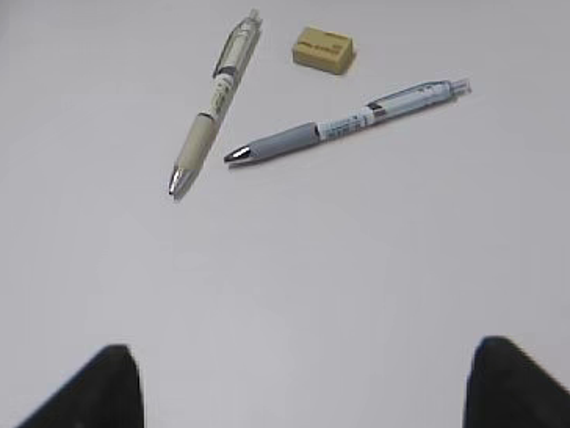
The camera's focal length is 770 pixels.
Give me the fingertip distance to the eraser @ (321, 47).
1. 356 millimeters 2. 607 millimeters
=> 1. 356 millimeters
